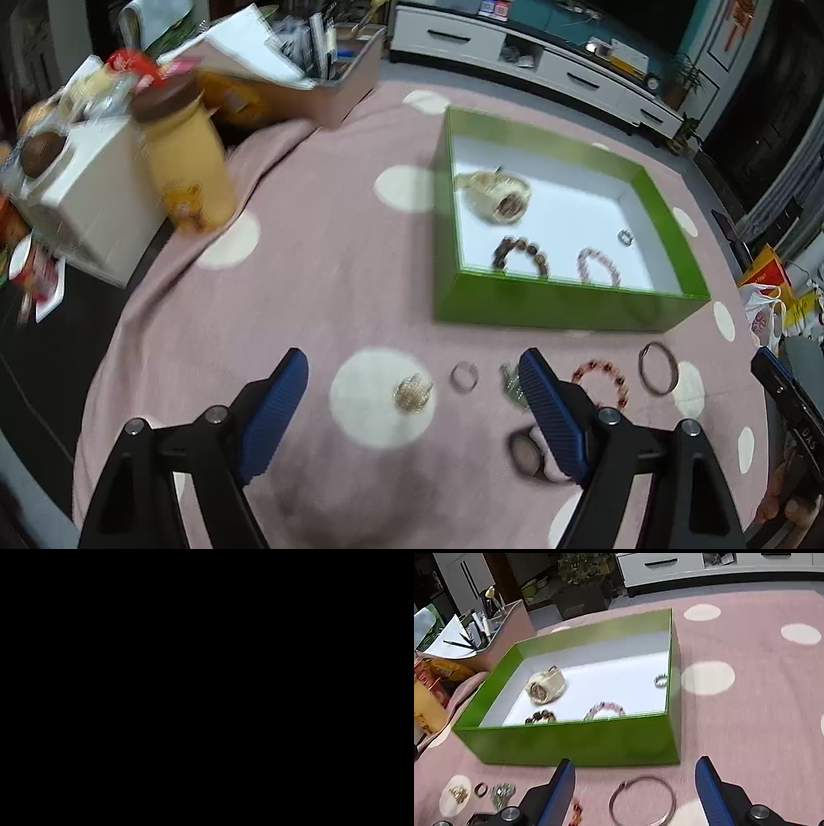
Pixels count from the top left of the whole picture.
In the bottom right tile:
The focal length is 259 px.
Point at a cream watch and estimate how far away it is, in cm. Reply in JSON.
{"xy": [546, 685], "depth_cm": 35.9}
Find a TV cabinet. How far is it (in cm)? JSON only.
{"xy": [741, 555], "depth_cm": 148.8}
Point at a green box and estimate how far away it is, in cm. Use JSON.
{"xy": [574, 746], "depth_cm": 24.3}
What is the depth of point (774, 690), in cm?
28.1
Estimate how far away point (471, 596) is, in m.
2.374
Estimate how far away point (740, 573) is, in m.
1.605
